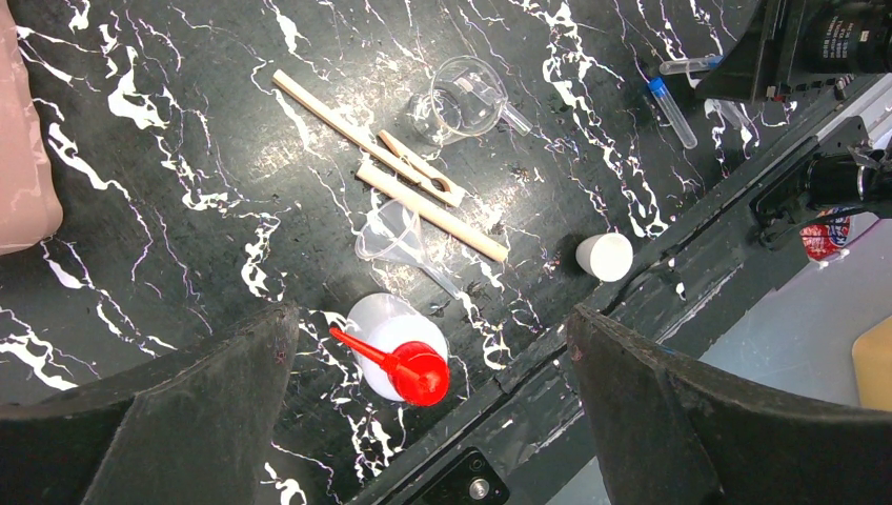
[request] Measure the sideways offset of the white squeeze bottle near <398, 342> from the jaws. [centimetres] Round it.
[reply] Best guess: 2 centimetres to the left.
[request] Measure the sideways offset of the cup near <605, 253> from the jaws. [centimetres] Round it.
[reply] Best guess: 16 centimetres to the right.
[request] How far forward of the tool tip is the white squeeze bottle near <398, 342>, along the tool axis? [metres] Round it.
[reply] Roughly 0.06 metres.
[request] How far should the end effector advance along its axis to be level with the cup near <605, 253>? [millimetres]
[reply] Something like 188 millimetres.
